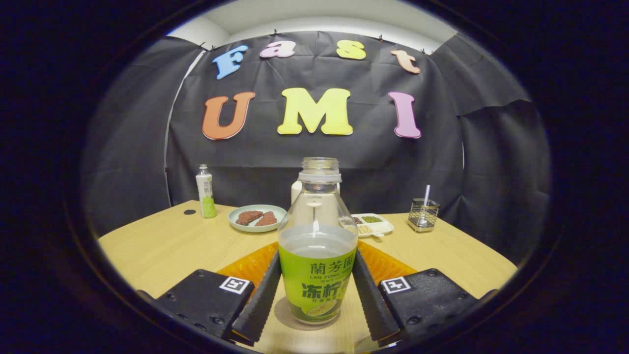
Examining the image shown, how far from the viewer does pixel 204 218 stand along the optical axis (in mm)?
445

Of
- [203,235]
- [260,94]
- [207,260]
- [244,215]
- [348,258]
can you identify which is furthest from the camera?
[260,94]

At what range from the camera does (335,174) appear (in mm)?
118

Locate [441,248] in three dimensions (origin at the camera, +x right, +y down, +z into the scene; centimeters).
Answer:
(31.7, 20.2, 27.7)

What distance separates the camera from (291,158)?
663 mm

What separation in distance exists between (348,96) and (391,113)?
0.229 m

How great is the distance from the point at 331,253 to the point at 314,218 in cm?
3.1

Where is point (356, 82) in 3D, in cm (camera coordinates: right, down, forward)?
(19.1, -57.1, 63.9)

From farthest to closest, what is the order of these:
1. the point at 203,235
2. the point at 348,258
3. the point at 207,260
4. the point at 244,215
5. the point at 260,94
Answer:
the point at 260,94 → the point at 244,215 → the point at 203,235 → the point at 207,260 → the point at 348,258

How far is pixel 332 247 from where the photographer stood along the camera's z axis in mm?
96

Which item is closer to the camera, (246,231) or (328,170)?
(328,170)

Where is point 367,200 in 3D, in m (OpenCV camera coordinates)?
(0.216, 0.102, 0.675)

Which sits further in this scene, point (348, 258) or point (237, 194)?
point (237, 194)

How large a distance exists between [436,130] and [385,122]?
12.96 inches

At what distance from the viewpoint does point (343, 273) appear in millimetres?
98

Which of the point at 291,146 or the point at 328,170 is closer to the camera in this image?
the point at 328,170

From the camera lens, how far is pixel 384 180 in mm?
667

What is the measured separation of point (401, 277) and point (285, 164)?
2.109ft

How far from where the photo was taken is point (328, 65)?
63.1 centimetres

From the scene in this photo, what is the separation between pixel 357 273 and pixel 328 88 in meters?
0.804

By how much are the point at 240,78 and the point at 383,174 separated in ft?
3.188

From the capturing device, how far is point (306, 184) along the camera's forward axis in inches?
4.65

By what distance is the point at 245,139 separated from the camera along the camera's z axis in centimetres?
65.4
